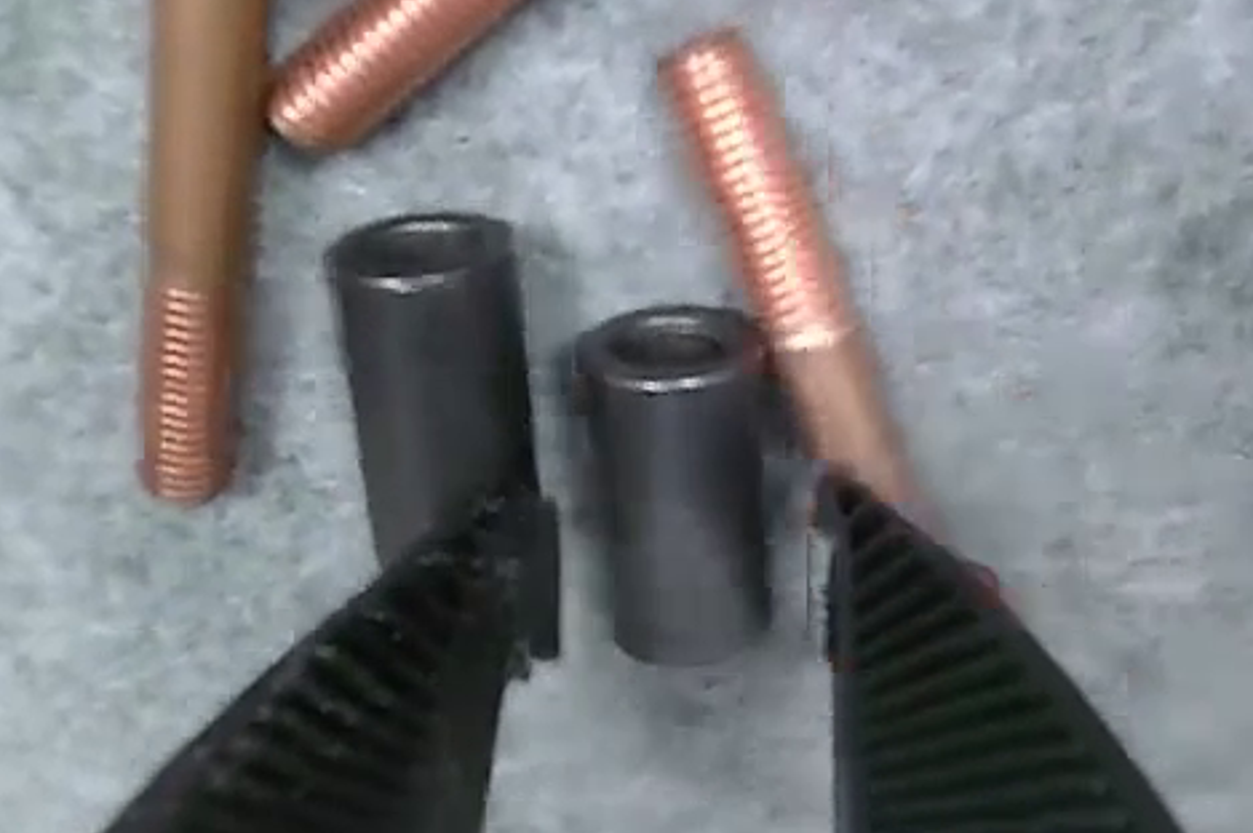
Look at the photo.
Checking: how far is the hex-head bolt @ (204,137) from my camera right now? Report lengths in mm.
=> 106 millimetres
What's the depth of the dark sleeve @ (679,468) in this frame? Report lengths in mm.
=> 113 millimetres
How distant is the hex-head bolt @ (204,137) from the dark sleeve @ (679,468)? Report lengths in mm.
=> 52 millimetres
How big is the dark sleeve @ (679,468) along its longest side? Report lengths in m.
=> 0.037 metres
